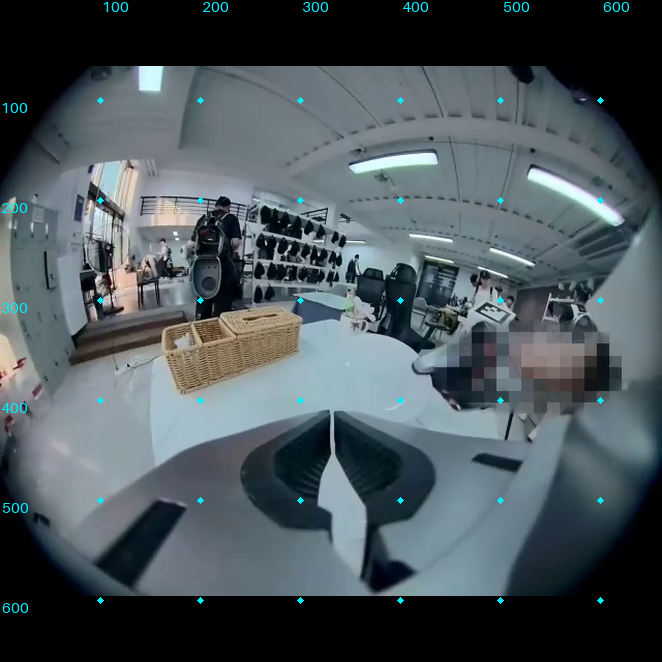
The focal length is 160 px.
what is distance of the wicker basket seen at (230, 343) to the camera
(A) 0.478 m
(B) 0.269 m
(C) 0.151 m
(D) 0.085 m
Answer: B
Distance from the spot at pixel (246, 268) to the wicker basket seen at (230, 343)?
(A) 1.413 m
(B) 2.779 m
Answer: B
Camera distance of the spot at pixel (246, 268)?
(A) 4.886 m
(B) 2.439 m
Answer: B
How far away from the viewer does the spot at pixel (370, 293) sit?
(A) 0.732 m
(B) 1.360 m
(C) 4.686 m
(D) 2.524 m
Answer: D
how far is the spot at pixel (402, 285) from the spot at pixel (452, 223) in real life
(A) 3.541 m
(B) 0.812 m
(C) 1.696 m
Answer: A
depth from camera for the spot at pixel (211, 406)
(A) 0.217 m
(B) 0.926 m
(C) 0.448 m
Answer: A
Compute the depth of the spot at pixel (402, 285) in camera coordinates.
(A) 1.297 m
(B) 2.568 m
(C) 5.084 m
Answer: A
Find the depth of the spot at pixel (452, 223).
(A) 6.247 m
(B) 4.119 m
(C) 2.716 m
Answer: C
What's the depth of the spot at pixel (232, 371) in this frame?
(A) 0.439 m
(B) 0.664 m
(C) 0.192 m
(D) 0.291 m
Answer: D
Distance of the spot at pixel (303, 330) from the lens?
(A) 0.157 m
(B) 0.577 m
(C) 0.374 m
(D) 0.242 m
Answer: B
